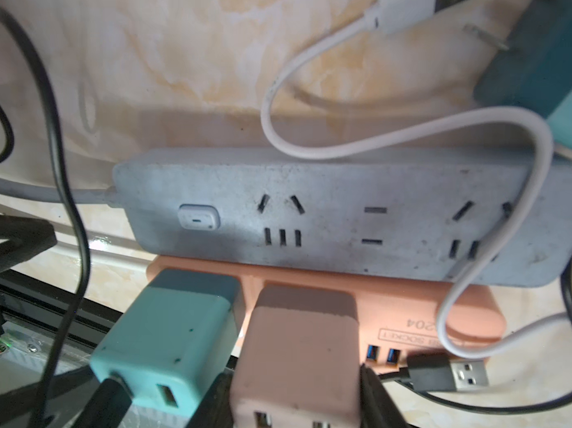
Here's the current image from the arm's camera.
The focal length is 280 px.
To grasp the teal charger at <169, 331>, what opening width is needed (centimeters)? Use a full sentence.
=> To grasp the teal charger at <169, 331>, the gripper must open about 4.4 cm.
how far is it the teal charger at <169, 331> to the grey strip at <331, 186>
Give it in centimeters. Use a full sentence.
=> The straight-line distance between the teal charger at <169, 331> and the grey strip at <331, 186> is 7.8 cm.
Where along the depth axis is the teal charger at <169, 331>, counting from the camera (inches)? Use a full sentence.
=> The range from the camera to the teal charger at <169, 331> is 4.0 in.
